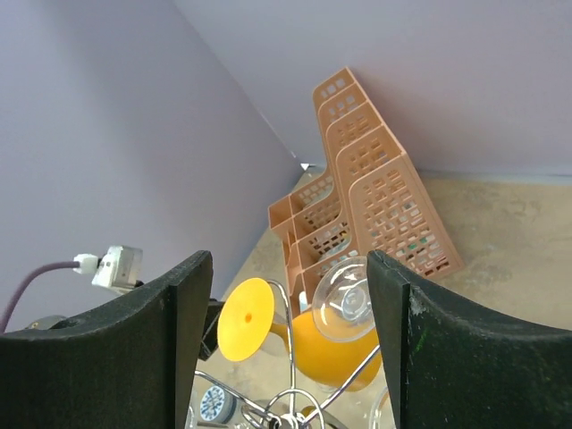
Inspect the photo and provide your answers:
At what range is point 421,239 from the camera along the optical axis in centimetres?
53.1

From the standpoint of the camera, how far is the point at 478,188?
664 mm

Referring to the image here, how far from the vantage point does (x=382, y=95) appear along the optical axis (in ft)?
2.229

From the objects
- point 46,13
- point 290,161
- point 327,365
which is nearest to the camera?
point 327,365

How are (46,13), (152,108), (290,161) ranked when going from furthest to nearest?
1. (290,161)
2. (152,108)
3. (46,13)

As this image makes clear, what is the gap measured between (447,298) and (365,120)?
1.680 feet

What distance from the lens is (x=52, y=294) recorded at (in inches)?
27.37

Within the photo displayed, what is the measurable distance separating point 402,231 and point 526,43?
30.1 centimetres

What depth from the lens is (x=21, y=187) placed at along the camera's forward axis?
0.640 meters

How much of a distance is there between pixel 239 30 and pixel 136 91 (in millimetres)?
257

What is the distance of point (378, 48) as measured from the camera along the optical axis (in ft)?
1.969

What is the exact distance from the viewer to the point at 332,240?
2.439 feet

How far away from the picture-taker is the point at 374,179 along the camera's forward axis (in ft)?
1.455

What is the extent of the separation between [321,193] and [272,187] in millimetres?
224

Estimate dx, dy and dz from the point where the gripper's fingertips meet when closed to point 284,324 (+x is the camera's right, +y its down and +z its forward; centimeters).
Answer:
(-0.5, 7.7, 15.9)

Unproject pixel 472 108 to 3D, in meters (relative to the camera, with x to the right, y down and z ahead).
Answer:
(0.308, -0.189, 0.593)

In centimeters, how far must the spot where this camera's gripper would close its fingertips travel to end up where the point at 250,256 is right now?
79.9

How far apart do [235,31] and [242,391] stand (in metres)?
0.748

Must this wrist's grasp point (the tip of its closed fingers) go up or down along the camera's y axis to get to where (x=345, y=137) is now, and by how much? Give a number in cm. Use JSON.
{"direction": "up", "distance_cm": 15.1}

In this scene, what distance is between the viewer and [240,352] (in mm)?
298

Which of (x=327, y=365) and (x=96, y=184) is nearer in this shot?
(x=327, y=365)

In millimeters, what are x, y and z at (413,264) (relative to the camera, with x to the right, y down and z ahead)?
(196, 72, 565)

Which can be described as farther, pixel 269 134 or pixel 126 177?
pixel 269 134

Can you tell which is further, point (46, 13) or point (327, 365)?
point (46, 13)

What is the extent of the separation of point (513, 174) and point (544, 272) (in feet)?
0.680

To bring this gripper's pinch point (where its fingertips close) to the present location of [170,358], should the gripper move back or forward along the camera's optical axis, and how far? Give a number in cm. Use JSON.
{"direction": "back", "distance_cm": 5.3}

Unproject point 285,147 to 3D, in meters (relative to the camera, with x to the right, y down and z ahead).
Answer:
(-0.019, -0.214, 1.041)
